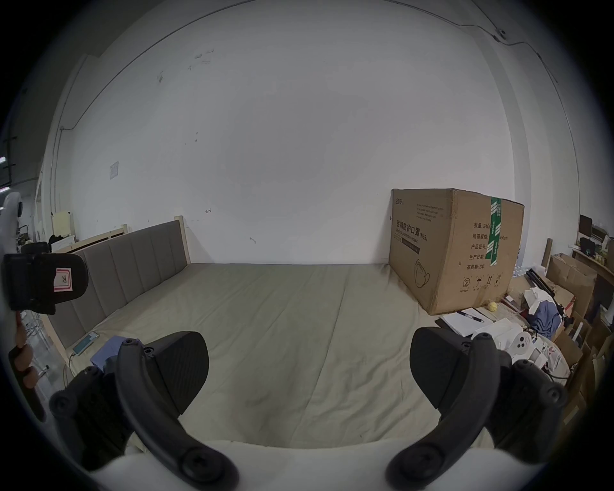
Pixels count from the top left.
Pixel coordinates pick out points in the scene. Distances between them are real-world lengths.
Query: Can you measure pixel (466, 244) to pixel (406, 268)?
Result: 40 centimeters
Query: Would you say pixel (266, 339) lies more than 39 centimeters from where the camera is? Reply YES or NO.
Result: YES
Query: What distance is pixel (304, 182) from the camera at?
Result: 108 centimeters
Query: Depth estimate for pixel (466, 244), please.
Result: 50 centimeters
